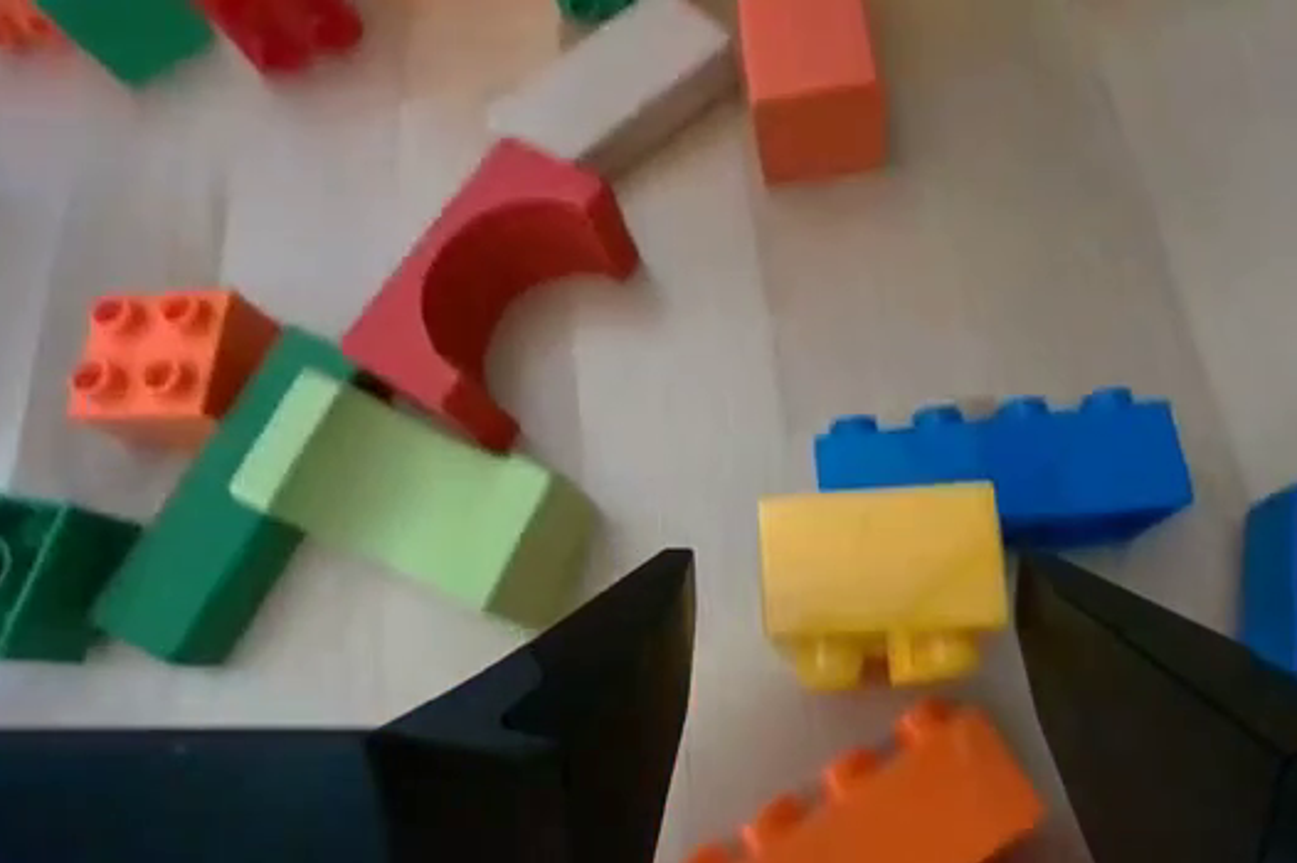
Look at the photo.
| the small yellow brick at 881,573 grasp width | 3.2 cm |
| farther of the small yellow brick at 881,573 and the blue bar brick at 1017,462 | the blue bar brick |
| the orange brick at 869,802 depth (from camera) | 12.5 cm |
